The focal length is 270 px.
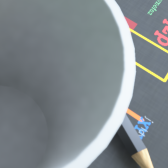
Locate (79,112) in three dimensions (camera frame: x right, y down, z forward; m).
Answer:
(-0.002, 0.011, 0.105)

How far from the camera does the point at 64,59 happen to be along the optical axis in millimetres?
118

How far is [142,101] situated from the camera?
175mm

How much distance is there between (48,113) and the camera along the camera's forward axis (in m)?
0.14

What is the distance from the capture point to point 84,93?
0.342 feet

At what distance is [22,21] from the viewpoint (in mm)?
119

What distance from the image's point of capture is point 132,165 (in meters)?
0.15

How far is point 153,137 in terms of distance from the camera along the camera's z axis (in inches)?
6.48

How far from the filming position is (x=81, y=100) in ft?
0.35

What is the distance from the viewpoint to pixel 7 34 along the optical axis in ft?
0.41
